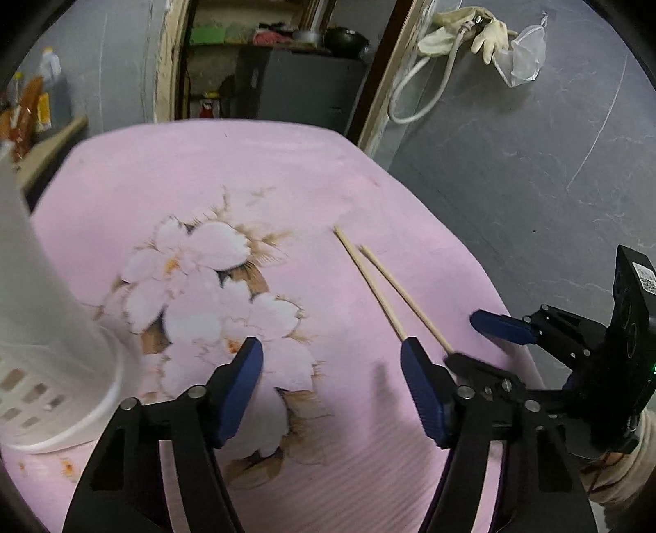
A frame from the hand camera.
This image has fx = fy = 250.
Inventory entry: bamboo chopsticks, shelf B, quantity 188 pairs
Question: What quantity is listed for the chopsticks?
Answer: 188 pairs

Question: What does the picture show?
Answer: Black grippers with blue tips reach over a pink floral surface holding two thin sticks and a white plastic container, with gloves hanging on a grey wall behind.

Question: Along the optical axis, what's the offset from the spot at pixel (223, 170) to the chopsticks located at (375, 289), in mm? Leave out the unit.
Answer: -44

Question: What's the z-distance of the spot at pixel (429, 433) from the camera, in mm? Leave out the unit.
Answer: 70

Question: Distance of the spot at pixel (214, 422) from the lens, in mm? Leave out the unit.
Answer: 63

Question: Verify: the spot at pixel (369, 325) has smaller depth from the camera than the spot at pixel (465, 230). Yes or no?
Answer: yes

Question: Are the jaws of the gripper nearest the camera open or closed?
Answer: Open

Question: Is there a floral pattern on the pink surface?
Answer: Yes, there is.

